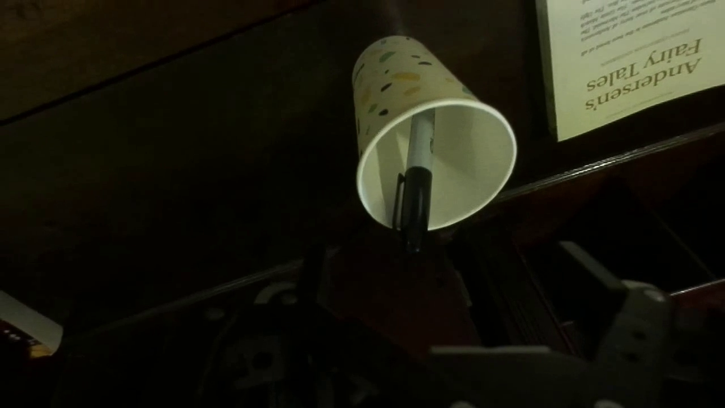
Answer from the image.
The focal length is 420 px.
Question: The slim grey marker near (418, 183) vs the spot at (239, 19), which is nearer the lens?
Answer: slim grey marker near (418, 183)

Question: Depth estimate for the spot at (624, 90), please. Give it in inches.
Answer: 12.5

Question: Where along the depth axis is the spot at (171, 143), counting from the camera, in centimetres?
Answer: 31.2

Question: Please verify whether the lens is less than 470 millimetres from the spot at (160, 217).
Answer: Yes.

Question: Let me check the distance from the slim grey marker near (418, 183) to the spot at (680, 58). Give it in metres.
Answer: 0.240

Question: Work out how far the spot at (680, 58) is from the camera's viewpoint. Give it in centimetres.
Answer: 30.4

